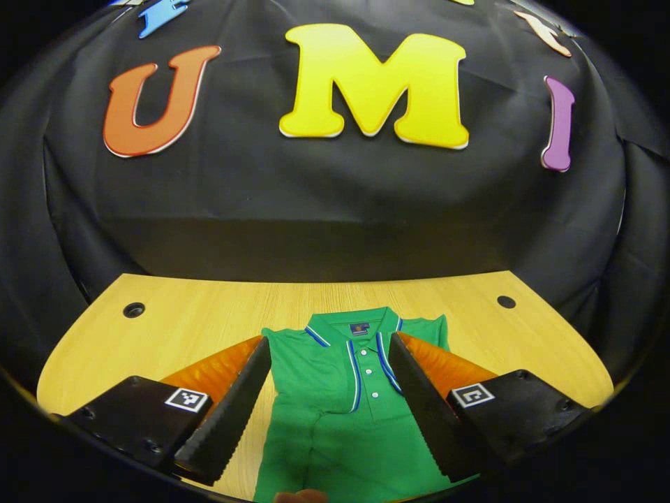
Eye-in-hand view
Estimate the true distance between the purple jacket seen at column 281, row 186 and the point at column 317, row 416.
I can't answer that: there isn't a purple jacket in the photo.
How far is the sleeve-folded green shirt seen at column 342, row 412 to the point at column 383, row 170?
39.9 cm or so.
